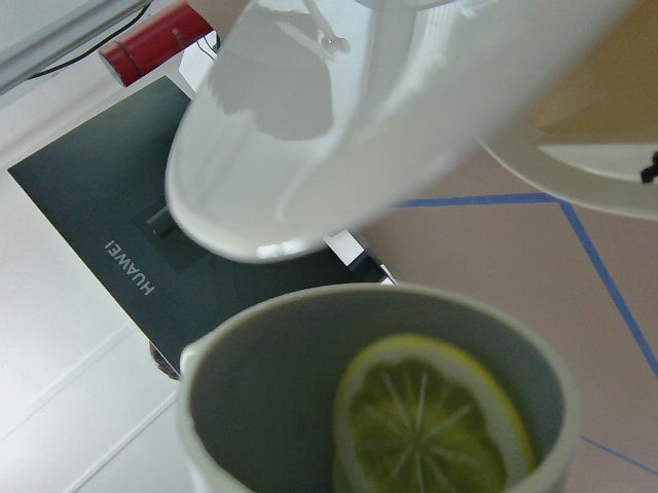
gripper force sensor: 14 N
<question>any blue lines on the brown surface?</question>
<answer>Yes, there are.</answer>
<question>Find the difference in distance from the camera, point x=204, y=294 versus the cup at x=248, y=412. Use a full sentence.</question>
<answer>Behind the cup at x=248, y=412, at a greater camera distance, sits point x=204, y=294, by 615mm.</answer>
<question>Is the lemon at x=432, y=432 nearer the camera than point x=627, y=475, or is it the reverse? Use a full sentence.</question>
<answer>Comparing the lemon at x=432, y=432 with point x=627, y=475, the nearer to the camera is the lemon at x=432, y=432.</answer>
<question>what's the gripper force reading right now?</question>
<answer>The gripper force reads 14 N.</answer>
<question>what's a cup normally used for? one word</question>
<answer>Drinking</answer>
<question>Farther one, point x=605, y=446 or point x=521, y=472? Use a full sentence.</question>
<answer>Between point x=521, y=472 and point x=605, y=446, the one that lies farther from the camera is point x=605, y=446.</answer>
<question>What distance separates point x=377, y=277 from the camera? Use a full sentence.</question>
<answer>The distance from the camera to point x=377, y=277 is 916mm.</answer>
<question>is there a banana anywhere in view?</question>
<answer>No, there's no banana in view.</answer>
